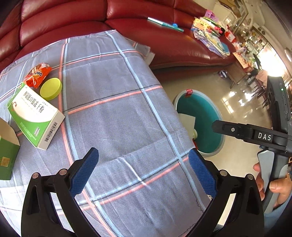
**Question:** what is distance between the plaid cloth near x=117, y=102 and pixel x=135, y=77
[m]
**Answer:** Around 0.083 metres.

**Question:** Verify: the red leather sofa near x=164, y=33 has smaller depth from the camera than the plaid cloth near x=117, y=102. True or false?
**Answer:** false

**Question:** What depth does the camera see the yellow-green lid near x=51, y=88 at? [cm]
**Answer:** It's roughly 16.9 centimetres from the lens.

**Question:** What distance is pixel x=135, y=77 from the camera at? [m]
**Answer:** The camera is 0.245 metres from pixel x=135, y=77.

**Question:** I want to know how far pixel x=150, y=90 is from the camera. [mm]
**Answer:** About 237 millimetres.

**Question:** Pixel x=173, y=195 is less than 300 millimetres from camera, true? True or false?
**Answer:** true

